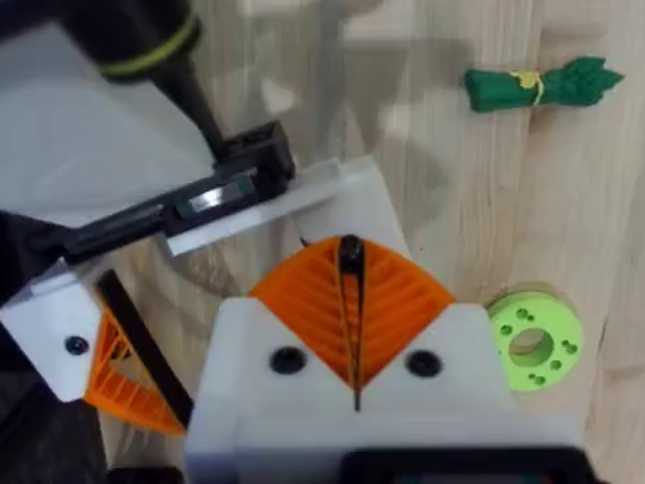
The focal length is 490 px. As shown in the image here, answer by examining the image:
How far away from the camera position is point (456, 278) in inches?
15.92

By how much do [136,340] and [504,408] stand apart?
171 mm

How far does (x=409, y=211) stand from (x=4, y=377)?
1551 millimetres

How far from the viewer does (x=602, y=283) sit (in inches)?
15.95

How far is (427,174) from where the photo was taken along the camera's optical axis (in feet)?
1.229

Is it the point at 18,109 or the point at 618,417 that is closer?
the point at 18,109

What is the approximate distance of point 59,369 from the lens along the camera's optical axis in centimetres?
22.3

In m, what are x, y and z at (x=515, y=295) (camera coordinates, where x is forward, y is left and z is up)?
(0.402, -0.160, -0.044)

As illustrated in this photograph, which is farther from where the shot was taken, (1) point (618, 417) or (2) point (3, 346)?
(2) point (3, 346)

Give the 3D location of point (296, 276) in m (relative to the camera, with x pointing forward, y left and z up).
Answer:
(0.174, 0.009, -0.012)

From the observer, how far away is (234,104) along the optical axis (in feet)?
1.175

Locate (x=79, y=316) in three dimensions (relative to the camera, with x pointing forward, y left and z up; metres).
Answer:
(0.216, 0.104, -0.032)

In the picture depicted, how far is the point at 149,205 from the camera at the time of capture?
18.0 cm

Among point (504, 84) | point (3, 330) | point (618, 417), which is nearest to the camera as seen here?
point (504, 84)

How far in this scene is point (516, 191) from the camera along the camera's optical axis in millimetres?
379

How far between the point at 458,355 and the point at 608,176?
1.012ft

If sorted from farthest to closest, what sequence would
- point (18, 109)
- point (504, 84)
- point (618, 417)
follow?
point (618, 417) → point (504, 84) → point (18, 109)

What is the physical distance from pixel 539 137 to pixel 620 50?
81 mm

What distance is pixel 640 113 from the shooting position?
35.8 cm

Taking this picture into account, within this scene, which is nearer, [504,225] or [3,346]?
[504,225]

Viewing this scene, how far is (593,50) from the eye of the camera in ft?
1.125

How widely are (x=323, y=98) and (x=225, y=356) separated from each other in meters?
0.256

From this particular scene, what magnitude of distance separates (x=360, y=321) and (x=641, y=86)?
32.5 cm
